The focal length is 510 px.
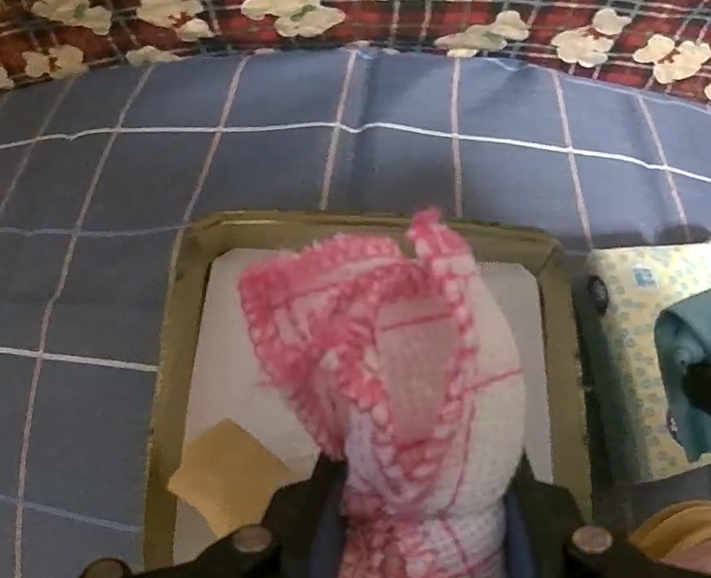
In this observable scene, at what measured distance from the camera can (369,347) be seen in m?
0.09

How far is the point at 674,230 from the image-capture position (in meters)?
0.31

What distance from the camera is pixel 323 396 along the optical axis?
94mm

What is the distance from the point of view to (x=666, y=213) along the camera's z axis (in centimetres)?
31.9

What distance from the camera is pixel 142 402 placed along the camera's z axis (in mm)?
258

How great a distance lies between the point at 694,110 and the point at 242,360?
451 mm

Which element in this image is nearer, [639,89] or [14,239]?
[14,239]

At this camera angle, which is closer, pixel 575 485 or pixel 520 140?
pixel 575 485

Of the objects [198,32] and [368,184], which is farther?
[198,32]

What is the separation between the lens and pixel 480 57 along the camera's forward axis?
1.255 feet

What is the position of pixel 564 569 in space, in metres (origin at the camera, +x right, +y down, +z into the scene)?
(0.032, 0.045, 0.065)

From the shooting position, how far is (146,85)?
37.5 cm

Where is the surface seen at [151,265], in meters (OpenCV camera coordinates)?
(-0.129, -0.016, 0.297)

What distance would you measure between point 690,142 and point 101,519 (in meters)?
0.52

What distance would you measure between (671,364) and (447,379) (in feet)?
0.35

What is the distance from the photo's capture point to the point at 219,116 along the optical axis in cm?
35.3

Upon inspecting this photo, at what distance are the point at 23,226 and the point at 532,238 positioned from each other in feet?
1.15

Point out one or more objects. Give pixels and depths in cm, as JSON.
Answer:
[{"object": "tray", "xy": [166, 415], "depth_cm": 22.2}, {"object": "counter", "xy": [27, 267], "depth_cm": 29.8}]
